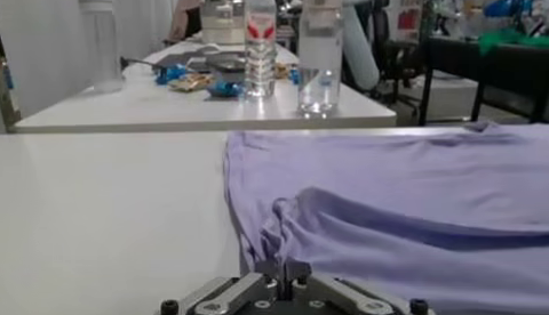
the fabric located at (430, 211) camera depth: 30.8 cm
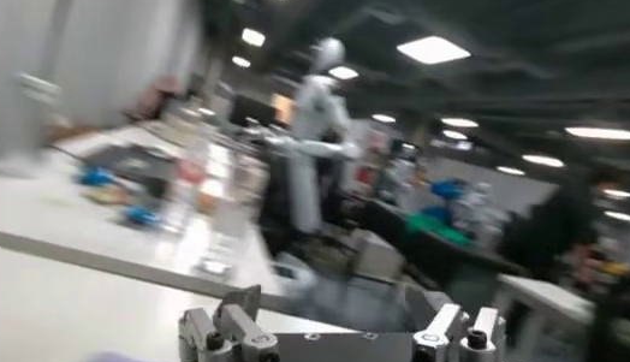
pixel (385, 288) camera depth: 369.5 cm
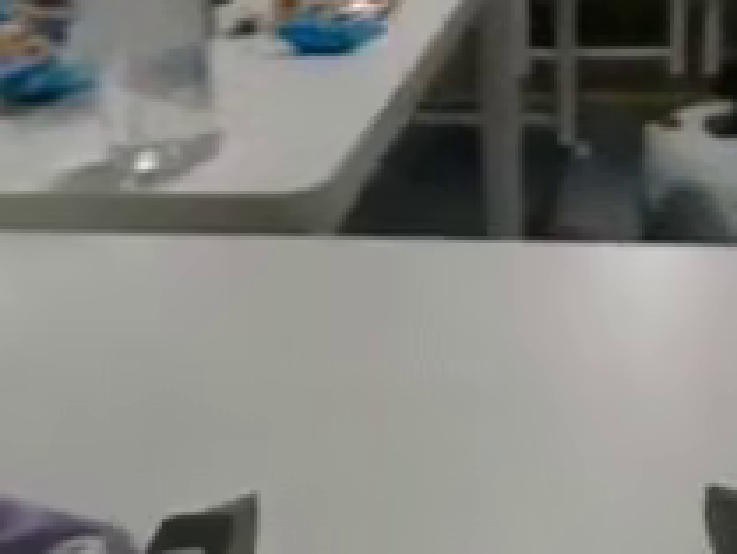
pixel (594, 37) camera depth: 407.6 cm
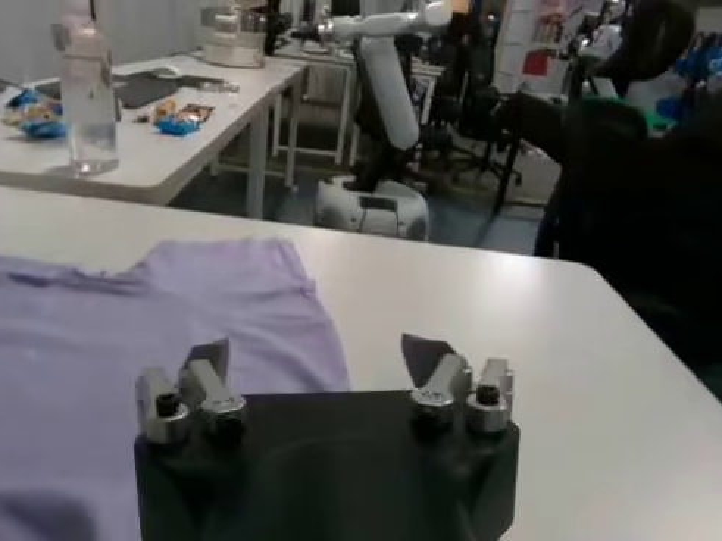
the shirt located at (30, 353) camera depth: 34.3 cm
